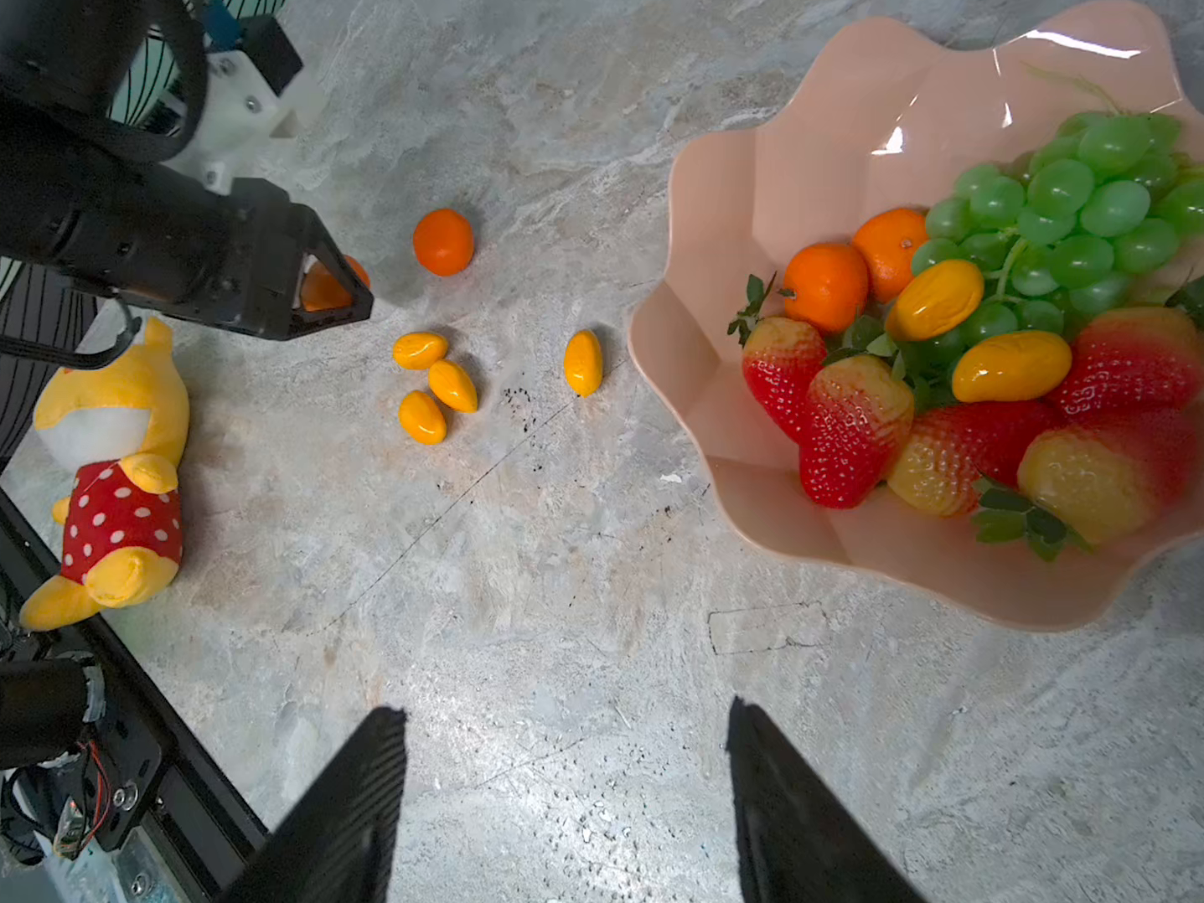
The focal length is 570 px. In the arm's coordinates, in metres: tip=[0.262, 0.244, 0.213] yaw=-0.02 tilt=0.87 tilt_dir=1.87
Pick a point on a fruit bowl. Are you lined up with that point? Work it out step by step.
Fruit bowl: pixel (902, 109)
Where the gripper would land if lowered vertically: (703, 667)
Error right in the picture ≈ 0.122 m
Error up in the picture ≈ 0.241 m
Picture right, in the arm's axes = (cos(yaw), sin(yaw)) = (cos(-0.02), sin(-0.02)) = (1.000, -0.020)
Picture up, in the arm's axes = (-sin(yaw), cos(yaw)) = (0.020, 1.000)
Move = error right × picture right + error up × picture up = 0.122 × (1.000, -0.020) + 0.241 × (0.020, 1.000) = (0.127, 0.239) m
Target = tip + move = (0.262, 0.244) + (0.127, 0.239) = (0.389, 0.483) m
Length of the move = √(0.127² + 0.239²) = 0.271 m
Lined up (within 0.02 m)? 0.271 ≥ 0.02, so no
